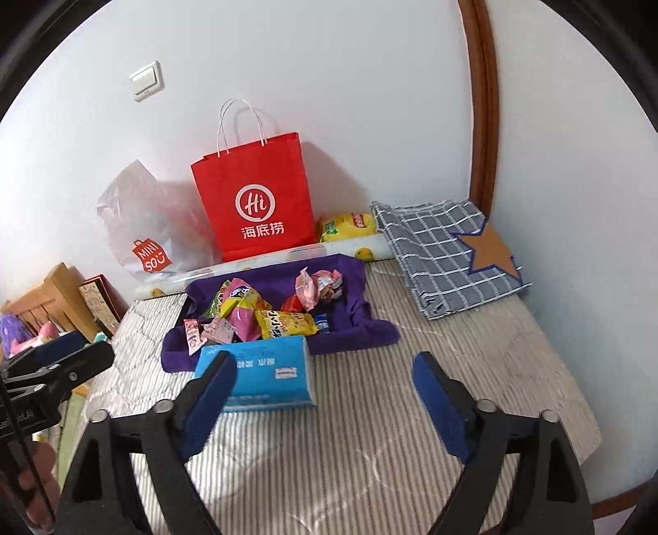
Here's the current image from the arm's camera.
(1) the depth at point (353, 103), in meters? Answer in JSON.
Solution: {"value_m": 0.458}
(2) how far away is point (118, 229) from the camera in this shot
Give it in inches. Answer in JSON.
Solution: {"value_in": 16.5}
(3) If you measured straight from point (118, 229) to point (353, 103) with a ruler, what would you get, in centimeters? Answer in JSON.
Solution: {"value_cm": 59.9}
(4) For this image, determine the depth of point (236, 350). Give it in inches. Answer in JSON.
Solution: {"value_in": 12.5}
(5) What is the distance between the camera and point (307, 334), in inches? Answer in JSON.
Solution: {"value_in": 13.7}
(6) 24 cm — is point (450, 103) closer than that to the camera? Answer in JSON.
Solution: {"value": false}
